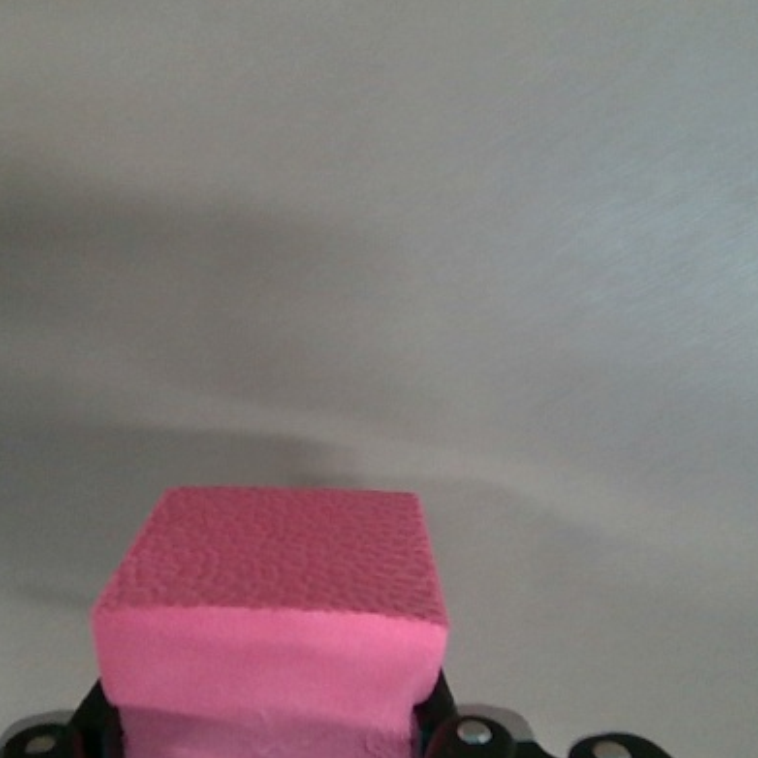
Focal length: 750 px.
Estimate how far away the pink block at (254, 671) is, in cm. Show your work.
Real size ~ 5.7 cm
Edge pixels: (101, 671), (437, 671)
Size in the image = 437 - 101 = 336 px
Depth = focal length * real size / size in the image = 750 * 5.7 / 336 = 12.7 cm
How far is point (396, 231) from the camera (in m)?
0.21
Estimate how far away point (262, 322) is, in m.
0.22
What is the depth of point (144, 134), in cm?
21.4
